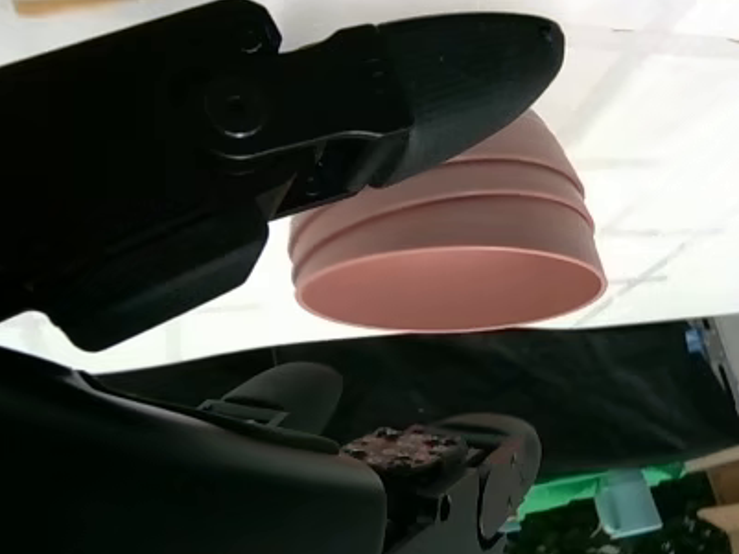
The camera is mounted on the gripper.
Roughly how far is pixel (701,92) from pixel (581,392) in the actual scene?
78.7 cm

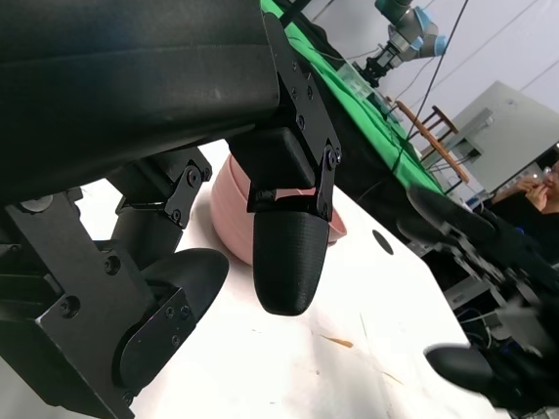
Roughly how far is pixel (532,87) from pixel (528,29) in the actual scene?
31.8 cm

